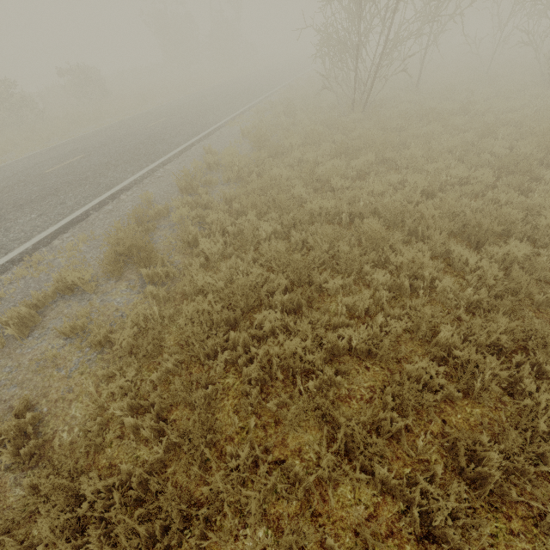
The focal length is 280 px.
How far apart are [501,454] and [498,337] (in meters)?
1.38

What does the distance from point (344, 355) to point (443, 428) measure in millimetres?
1369

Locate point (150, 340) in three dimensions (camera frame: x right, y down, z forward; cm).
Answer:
(-167, 89, 371)

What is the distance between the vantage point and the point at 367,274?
15.9ft

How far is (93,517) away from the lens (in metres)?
2.75

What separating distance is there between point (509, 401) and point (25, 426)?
18.7ft

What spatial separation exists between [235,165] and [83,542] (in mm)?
8146

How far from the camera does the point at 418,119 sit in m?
10.9

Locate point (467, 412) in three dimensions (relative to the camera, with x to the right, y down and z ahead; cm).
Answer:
(222, 158, 318)

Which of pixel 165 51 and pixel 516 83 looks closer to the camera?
pixel 516 83

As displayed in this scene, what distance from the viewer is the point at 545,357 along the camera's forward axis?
131 inches

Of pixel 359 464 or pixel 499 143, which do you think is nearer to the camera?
pixel 359 464

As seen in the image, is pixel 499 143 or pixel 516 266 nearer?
pixel 516 266

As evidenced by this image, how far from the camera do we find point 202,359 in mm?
3576

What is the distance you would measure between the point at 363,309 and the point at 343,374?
109 centimetres

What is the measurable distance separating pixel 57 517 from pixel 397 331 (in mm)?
4080

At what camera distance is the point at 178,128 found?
43.0 ft

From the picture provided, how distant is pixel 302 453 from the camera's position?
2.91 metres

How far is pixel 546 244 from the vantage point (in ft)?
16.9

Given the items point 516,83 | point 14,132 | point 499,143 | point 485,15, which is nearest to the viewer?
point 499,143

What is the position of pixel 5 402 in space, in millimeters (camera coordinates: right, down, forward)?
(-3496, 1656, 3568)

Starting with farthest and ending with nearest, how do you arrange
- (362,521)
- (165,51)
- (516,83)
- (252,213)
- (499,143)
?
(165,51), (516,83), (499,143), (252,213), (362,521)

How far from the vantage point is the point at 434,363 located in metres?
3.17
